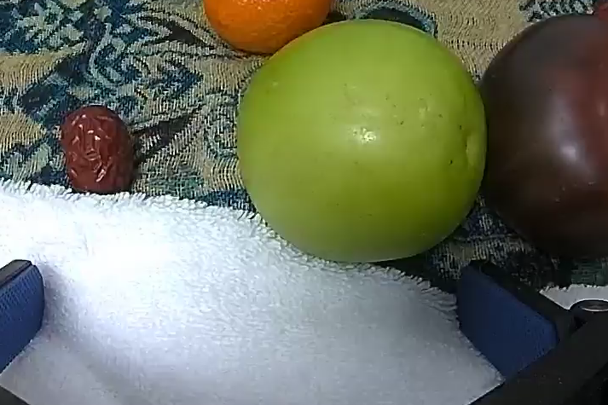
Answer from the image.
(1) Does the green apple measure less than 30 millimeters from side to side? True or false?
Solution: False.
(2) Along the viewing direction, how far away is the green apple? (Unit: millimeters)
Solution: 130 millimeters.
